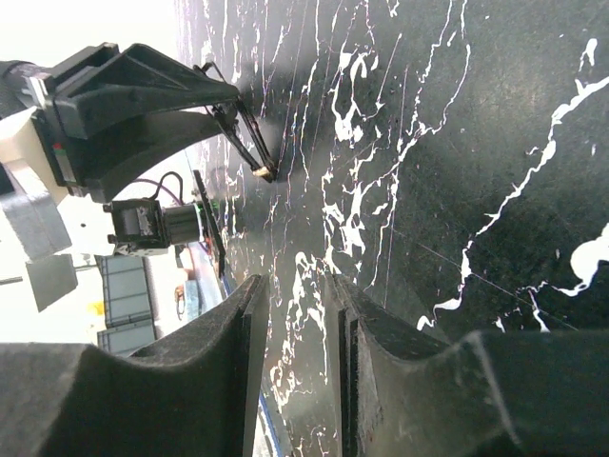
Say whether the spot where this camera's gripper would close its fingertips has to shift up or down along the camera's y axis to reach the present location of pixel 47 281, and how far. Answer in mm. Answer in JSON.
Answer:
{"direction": "down", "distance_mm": 130}

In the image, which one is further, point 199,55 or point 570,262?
point 199,55

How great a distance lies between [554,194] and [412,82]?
6.4cm

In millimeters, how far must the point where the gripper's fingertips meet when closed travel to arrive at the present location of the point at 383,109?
77

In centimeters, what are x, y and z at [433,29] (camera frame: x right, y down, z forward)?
(4.1, -6.5, 11.9)

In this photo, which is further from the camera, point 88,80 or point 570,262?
point 88,80

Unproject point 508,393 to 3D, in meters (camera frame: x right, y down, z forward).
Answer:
(0.018, 0.015, 0.033)

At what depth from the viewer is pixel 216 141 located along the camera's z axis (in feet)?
1.490

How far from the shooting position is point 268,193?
0.300 metres

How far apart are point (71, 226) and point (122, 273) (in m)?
2.481

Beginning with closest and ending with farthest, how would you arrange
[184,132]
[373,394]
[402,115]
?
[373,394], [402,115], [184,132]

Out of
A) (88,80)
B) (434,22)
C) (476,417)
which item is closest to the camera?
(476,417)

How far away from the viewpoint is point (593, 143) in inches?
3.26

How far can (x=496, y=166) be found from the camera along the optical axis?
0.106 metres

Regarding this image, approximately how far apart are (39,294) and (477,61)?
50.44 inches

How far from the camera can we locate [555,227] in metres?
0.094

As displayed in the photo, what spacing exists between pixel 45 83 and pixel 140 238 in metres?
0.368

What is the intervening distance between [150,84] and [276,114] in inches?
3.48

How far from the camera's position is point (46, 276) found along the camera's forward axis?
1095mm

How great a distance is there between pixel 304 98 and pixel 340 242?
8.5 cm

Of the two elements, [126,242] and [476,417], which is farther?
[126,242]

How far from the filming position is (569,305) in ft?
0.307

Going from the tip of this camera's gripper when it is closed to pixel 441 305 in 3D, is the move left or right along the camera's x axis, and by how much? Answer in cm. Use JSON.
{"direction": "right", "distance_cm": 5.8}

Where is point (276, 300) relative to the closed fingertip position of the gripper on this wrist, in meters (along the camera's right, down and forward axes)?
(-0.017, 0.044, 0.183)

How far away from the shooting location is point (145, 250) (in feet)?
1.854

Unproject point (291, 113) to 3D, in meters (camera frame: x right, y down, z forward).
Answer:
(-0.008, -0.074, 0.234)

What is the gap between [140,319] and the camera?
254.6 centimetres
